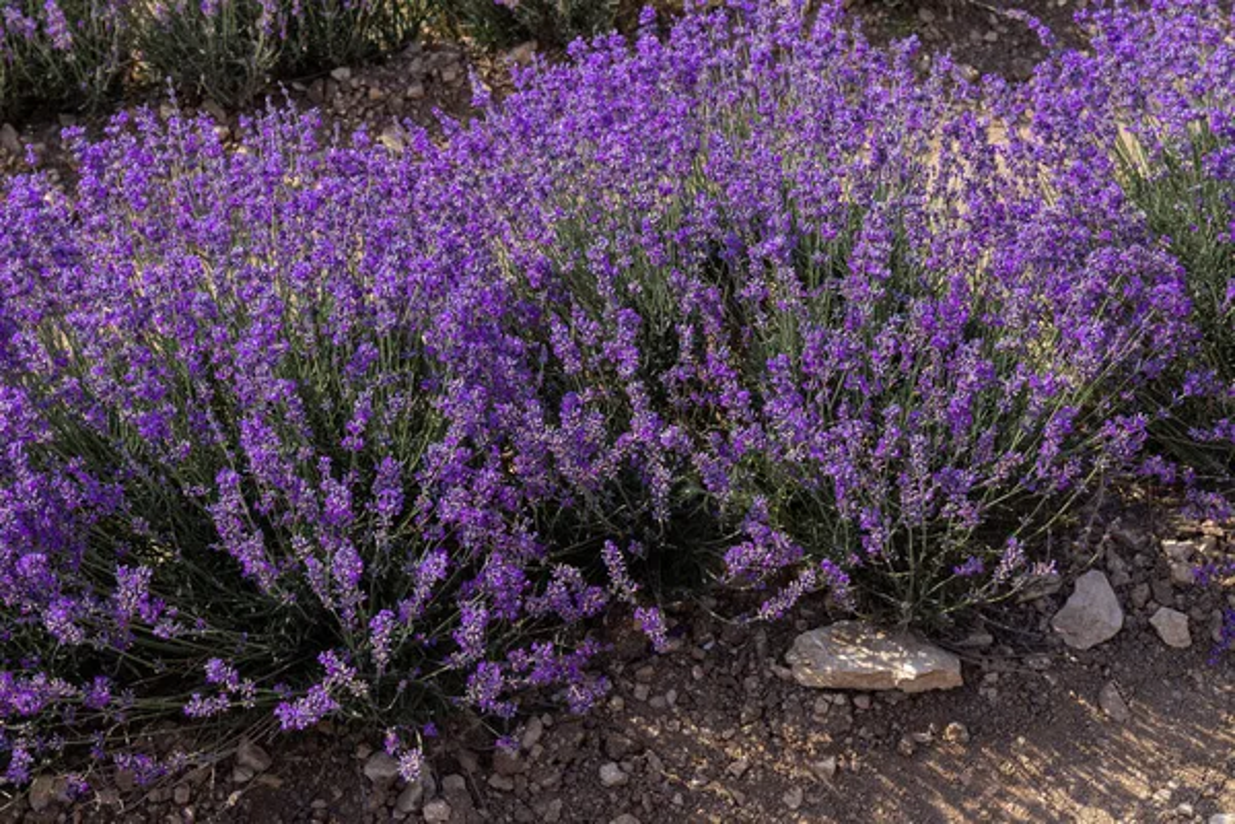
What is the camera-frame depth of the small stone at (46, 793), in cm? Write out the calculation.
Opposite edges: (28, 793), (65, 793)
Physical span across the view ~ 8.0 cm
Apparent span = 65 - 28 = 37 px
Focal length ~ 1410 px
Distance = focal length * physical span / apparent span = 1410 * 8.0 / 37 = 304.9 cm
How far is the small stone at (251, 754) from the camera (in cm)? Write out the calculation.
Opposite edges: (236, 748), (270, 766)
Physical span across the view ~ 8.4 cm
Apparent span = sqrt((270 - 236)**2 + (766 - 748)**2) = 38 px
Distance = focal length * physical span / apparent span = 1410 * 8.4 / 38 = 311.7 cm
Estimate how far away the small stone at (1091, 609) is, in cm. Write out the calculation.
Opposite edges: (1052, 629), (1117, 596)
Physical span across the view ~ 17.5 cm
Apparent span = sqrt((1117 - 1052)**2 + (629 - 596)**2) = 73 px
Distance = focal length * physical span / apparent span = 1410 * 17.5 / 73 = 338.0 cm
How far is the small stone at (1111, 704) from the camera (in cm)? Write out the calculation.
Opposite edges: (1104, 684), (1123, 721)
Physical span across the view ~ 9.7 cm
Apparent span = sqrt((1123 - 1104)**2 + (721 - 684)**2) = 42 px
Distance = focal length * physical span / apparent span = 1410 * 9.7 / 42 = 325.6 cm
